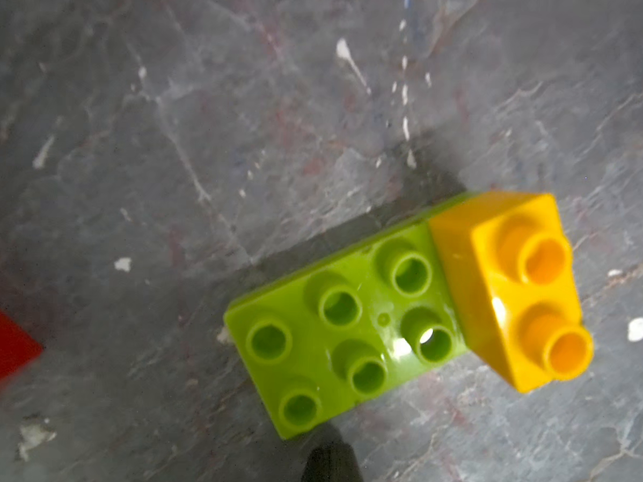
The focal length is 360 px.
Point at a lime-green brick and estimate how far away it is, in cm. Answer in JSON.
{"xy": [351, 325], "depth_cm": 7.5}
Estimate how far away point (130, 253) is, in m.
0.081
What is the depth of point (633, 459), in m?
0.110
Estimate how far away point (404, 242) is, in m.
0.077
